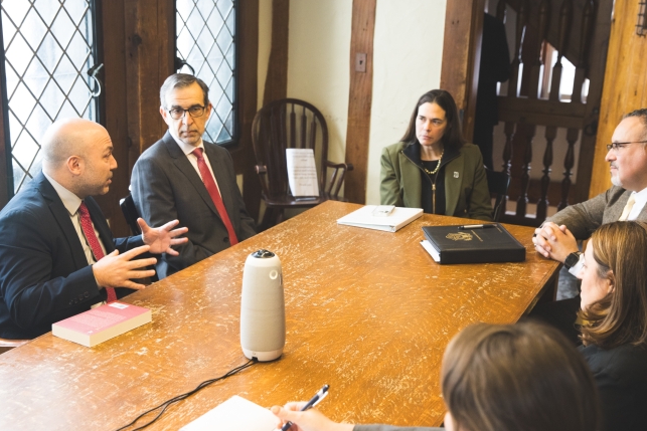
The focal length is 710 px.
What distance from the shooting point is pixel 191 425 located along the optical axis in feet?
4.59

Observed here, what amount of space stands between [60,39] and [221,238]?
1178 mm

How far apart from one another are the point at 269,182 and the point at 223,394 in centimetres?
312

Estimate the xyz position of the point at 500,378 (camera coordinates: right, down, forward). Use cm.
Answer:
(24, 22, 97)

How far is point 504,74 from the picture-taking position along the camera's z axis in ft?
16.9

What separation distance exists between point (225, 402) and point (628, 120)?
2.04 meters

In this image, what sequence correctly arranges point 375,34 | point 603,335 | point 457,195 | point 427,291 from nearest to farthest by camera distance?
point 603,335
point 427,291
point 457,195
point 375,34

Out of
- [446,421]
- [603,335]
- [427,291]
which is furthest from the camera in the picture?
[427,291]

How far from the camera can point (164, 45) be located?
372cm

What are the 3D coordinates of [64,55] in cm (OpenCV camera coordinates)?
(-118, -73, 321)

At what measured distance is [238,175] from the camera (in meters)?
4.68

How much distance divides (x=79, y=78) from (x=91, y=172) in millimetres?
1139

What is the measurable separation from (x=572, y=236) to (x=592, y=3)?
3.03m

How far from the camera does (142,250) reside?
211 cm

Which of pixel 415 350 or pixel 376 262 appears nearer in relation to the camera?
pixel 415 350

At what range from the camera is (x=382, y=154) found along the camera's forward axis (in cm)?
361

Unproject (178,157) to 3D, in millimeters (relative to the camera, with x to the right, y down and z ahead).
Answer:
(-610, -246, 2975)

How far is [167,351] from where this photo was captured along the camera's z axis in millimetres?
1778

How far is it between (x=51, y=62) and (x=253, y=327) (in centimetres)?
203

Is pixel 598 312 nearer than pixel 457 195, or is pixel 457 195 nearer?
pixel 598 312

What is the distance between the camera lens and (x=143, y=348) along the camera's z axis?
1.79 metres

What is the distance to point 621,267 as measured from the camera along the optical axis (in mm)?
1654
